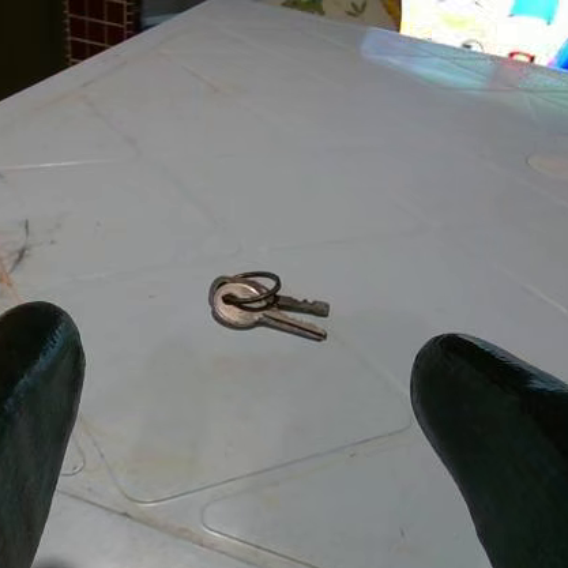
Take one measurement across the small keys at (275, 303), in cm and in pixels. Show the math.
Physical span ≈ 5.0 cm
Opposite edges: (209, 295), (328, 311)
Span in pixels = √((328 − 209)² + (311 − 295)²) = 120 px
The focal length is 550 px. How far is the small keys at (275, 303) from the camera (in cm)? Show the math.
Distance = focal length × physical span ÷ span in pixels = 550 × 5.0 ÷ 120 = 22.9 cm
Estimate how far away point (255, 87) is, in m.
0.441
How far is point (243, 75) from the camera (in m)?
0.461
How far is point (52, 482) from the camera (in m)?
0.091
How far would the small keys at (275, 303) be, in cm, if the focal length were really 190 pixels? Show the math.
Distance = focal length × physical span ÷ span in pixels = 190 × 5.0 ÷ 120 = 7.9 cm
